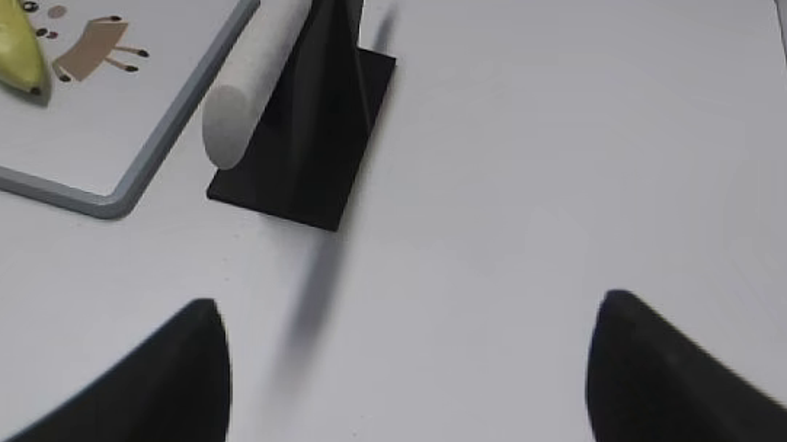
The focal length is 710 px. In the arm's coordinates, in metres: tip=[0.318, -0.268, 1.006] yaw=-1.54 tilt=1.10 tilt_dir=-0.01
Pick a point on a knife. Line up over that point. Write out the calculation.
Knife: at (261, 63)
Spot straight below the gripper: below the picture
Offset right in the picture: about -0.051 m
Offset up in the picture: about 0.165 m
Picture right, in the arm's axes = (cos(yaw), sin(yaw)) = (cos(-1.54), sin(-1.54)) = (0.031, -1.000)
Picture up, in the arm's axes = (-sin(yaw), cos(yaw)) = (1.000, 0.031)
Move = offset right * picture right + offset up * picture up = -0.051 * (0.031, -1.000) + 0.165 * (1.000, 0.031) = (0.163, 0.056) m
Target = tip + move = (0.318, -0.268) + (0.163, 0.056) = (0.481, -0.212) m
Distance to move = sqrt(0.163^2 + 0.056^2) = 0.172 m
Lined up already (within 0.02 m)? 0.172 >= 0.02, so no
